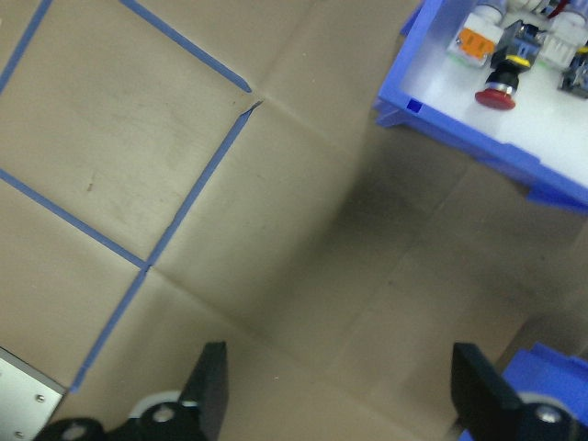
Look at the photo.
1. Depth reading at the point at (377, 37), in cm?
45.0
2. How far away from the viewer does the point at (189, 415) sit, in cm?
10.3
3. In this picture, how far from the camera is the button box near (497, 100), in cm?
41.2
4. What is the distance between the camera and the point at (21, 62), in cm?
46.3
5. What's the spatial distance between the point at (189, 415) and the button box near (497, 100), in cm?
41.3
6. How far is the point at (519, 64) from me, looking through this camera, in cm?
39.5
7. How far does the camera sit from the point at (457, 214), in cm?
47.6
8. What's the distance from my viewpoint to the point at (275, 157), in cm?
47.2
